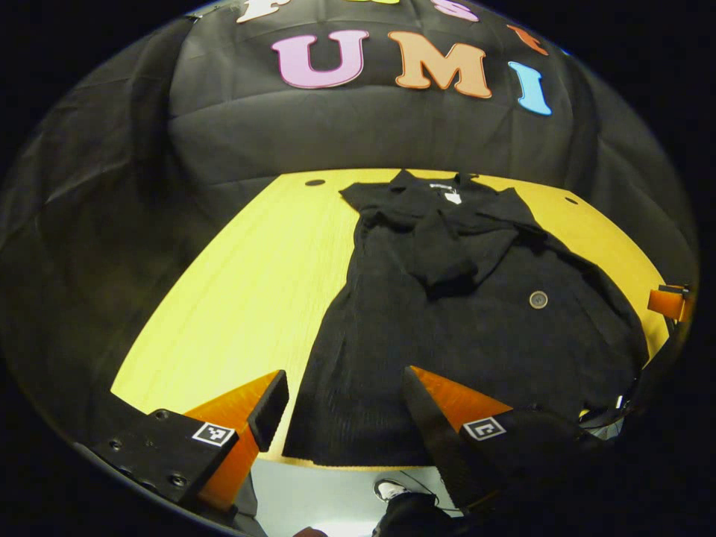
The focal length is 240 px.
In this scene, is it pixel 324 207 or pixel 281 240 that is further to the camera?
pixel 324 207

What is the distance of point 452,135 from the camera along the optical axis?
596 mm

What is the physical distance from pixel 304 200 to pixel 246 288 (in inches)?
11.19

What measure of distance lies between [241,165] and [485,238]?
2.396 feet

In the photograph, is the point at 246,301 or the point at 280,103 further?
the point at 280,103

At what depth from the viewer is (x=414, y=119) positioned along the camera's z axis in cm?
57.4

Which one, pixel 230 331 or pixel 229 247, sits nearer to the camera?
pixel 230 331

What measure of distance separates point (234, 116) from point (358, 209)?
59.4 centimetres

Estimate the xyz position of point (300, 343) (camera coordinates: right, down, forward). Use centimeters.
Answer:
(-4.8, 7.2, 18.6)

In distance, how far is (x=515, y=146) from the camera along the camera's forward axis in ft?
1.889

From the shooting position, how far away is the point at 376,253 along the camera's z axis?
272 millimetres

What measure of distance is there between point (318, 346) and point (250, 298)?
0.338 ft

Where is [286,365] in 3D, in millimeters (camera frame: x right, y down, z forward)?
(-56, 88, 168)

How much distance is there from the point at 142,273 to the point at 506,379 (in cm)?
74.6

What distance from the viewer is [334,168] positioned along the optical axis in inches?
26.73

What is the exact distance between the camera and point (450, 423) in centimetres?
7.2

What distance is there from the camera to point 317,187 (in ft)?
1.737

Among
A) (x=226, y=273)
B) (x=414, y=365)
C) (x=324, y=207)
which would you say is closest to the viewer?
(x=414, y=365)

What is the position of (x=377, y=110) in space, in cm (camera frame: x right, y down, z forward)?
(7.1, -53.9, 55.7)

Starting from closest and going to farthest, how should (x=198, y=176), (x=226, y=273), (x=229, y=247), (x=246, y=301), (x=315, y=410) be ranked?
1. (x=315, y=410)
2. (x=246, y=301)
3. (x=226, y=273)
4. (x=229, y=247)
5. (x=198, y=176)

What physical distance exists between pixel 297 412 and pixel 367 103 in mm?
794

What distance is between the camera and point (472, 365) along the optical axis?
6.04 inches

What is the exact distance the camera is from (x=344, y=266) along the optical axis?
270 mm
